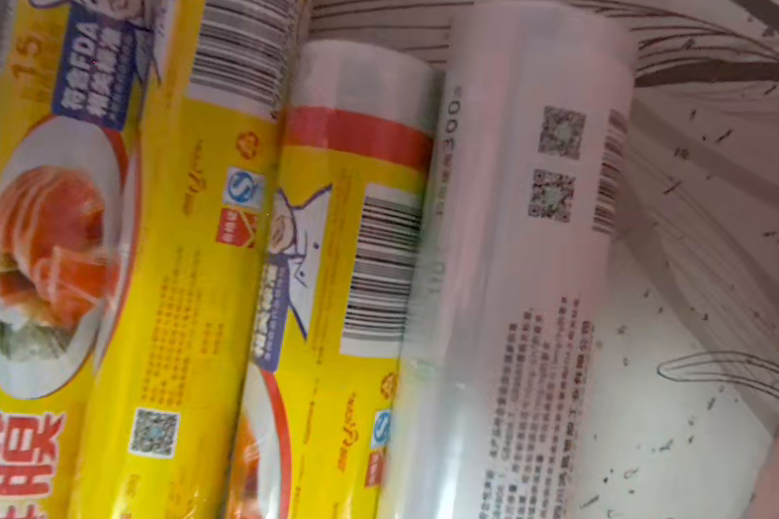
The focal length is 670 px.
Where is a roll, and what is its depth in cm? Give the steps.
Pixel: (532, 125)
Endpoints: (395, 423), (579, 452)
Apparent size = √((579 − 395)² + (452 − 423)²) = 186 px
True size ≈ 4.4 cm
Depth = focal length × true size / apparent size = 670 × 4.4 / 186 = 15.8 cm
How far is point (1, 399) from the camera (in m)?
0.169
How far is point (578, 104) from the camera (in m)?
0.151
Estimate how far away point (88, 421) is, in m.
0.171
